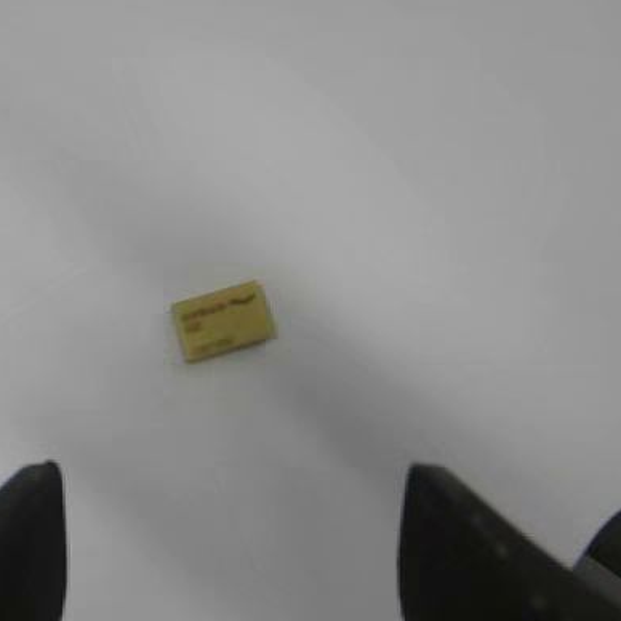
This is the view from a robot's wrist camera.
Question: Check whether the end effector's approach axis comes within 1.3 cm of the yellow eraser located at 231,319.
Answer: Nope.

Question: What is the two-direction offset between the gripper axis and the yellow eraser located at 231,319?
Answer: It's 2 mm right and 23 mm down in the gripper's frame.

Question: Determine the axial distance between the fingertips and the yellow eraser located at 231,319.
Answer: The yellow eraser located at 231,319 is 150 mm ahead.

